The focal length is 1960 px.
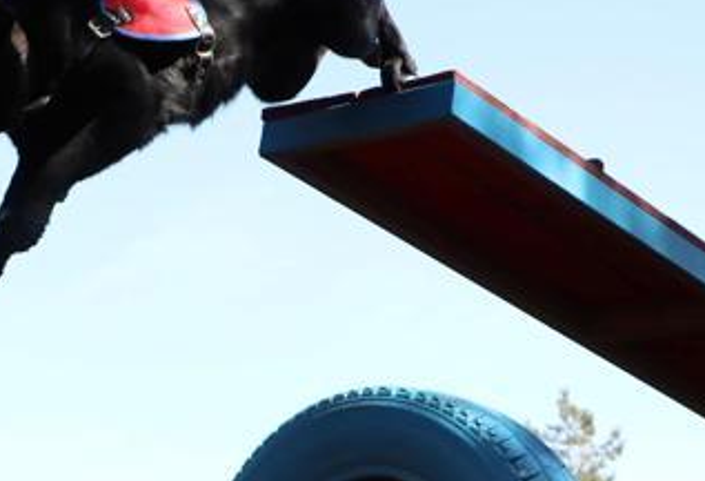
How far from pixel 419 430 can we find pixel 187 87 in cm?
103

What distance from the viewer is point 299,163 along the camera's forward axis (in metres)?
5.19

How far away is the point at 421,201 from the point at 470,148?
20.9 inches

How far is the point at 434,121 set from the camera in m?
4.75

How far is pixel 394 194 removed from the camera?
5.40 meters

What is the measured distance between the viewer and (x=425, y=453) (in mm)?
4878

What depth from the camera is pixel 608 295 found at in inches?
228

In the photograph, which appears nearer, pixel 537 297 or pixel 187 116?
pixel 187 116

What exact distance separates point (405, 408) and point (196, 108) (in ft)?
3.03

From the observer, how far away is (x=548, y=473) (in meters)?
4.75

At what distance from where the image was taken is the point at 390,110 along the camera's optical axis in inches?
192

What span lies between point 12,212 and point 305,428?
1100 mm

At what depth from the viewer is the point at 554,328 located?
594 centimetres

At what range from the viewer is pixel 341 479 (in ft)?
16.8

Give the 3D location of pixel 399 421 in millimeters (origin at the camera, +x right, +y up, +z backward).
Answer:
(116, -455, -4953)

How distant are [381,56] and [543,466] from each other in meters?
1.44

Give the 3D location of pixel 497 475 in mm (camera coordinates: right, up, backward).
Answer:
(339, -555, -4695)

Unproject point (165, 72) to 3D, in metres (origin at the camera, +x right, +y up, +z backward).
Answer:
(-0.46, 0.41, -4.79)

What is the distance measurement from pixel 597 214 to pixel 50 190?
143 cm
